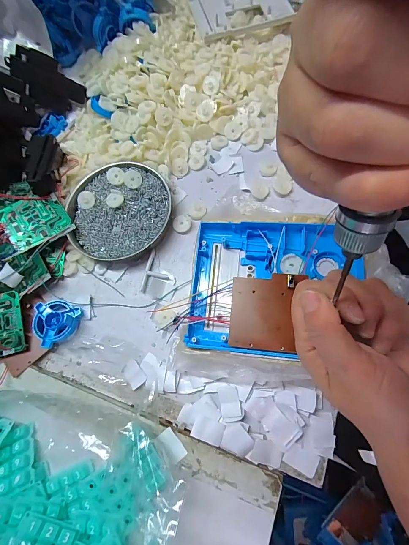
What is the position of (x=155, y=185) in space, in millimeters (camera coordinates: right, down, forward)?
(-63, -111, 364)

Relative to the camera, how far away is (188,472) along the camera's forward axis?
265mm

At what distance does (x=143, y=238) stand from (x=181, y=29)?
329mm

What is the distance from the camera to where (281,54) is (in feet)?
1.370

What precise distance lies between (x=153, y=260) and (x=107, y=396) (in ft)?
0.528

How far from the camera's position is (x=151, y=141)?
39.0cm

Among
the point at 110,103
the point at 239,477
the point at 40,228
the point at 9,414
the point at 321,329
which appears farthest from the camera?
the point at 110,103

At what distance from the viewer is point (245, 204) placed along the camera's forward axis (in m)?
0.346

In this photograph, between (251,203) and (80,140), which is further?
(80,140)

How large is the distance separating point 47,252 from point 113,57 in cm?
29.0

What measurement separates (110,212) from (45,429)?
260mm

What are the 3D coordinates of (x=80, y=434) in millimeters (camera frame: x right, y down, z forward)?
(-128, 166, 291)

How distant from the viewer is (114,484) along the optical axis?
10.36 inches

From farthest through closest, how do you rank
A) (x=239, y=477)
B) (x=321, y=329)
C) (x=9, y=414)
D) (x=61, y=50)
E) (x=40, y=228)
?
(x=61, y=50) > (x=40, y=228) > (x=9, y=414) > (x=239, y=477) > (x=321, y=329)

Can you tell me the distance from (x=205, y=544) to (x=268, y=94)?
51.3 cm

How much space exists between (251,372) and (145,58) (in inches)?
17.25

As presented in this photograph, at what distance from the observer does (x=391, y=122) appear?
7.6 cm

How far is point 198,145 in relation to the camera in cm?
39.3

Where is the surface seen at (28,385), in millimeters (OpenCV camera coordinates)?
(-193, 125, 311)

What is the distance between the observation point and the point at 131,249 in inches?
14.05

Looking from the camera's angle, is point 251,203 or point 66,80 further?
point 66,80

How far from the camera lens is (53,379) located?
1.027 ft

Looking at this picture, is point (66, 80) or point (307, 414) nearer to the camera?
point (307, 414)
